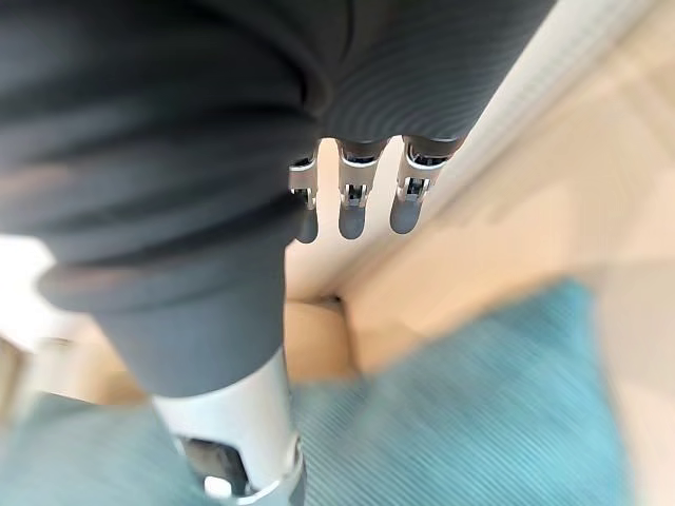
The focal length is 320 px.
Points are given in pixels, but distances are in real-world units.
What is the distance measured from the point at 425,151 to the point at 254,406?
101 mm

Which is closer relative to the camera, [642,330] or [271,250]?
[271,250]

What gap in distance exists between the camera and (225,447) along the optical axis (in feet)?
0.257

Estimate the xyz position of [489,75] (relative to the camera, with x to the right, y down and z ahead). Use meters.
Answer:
(0.034, -0.041, 0.067)

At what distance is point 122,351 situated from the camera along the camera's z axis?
0.063 meters

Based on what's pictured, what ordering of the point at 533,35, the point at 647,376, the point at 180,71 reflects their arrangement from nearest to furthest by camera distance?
the point at 180,71, the point at 533,35, the point at 647,376

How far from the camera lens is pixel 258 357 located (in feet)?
0.234

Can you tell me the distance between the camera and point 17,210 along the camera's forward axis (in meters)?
0.045

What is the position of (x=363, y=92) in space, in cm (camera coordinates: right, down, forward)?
(0.7, -3.7, 6.7)

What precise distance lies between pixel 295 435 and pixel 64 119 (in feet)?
0.308

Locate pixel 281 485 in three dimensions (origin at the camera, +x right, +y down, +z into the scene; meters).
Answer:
(-0.015, 0.065, 0.095)

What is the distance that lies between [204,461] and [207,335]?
40 mm

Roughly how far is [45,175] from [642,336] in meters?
0.219

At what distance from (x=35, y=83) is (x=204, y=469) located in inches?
3.36

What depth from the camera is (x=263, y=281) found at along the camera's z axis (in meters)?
0.064

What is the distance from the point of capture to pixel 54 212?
0.149ft

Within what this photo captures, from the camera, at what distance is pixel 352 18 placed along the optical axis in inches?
2.00

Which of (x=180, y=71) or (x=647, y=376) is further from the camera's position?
(x=647, y=376)

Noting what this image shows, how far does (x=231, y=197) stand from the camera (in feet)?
0.173

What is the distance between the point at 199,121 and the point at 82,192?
0.019 m

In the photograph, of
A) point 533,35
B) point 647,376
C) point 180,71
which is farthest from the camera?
point 647,376

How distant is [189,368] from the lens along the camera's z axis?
0.065 meters
